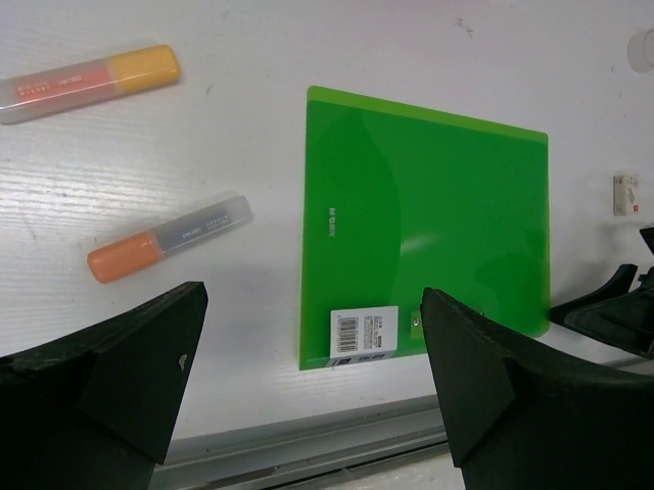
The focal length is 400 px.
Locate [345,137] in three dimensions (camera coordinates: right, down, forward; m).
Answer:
(0.017, -0.099, 0.357)

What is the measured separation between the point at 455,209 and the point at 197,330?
0.331 m

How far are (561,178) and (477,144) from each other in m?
0.146

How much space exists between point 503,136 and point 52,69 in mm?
416

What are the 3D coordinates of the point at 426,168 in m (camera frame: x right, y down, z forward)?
(0.099, -0.079, 0.397)

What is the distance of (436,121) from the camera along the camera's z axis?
1.315 ft

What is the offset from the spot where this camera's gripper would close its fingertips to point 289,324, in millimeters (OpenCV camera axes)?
(-26, 48, 194)

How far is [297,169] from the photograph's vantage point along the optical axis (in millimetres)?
339

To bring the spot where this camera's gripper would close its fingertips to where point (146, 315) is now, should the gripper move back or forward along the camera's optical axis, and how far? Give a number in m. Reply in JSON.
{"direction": "back", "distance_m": 0.042}

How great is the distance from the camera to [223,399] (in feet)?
1.057

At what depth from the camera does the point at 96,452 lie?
0.082m

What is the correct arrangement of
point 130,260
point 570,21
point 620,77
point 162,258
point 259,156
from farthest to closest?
point 620,77
point 570,21
point 259,156
point 162,258
point 130,260

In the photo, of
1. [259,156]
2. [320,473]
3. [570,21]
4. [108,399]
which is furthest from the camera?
[570,21]

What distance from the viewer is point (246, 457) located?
33.7 centimetres

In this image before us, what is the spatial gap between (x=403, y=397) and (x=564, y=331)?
0.840 ft

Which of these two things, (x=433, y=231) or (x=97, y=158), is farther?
(x=433, y=231)

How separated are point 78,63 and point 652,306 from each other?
550 mm

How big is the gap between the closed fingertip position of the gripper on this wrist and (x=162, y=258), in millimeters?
185

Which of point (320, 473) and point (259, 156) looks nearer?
point (259, 156)

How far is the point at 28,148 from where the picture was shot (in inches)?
10.12

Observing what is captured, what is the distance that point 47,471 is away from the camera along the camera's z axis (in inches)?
2.81

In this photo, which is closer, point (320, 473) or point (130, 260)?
point (130, 260)

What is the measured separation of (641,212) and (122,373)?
27.45 inches

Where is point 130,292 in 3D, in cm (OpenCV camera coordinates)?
(-14.2, 3.2, 28.8)

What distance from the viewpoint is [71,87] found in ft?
0.835

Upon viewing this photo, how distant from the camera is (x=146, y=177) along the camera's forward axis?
0.947 feet

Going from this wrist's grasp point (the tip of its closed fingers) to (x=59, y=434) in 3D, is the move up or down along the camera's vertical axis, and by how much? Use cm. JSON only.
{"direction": "down", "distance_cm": 1.7}
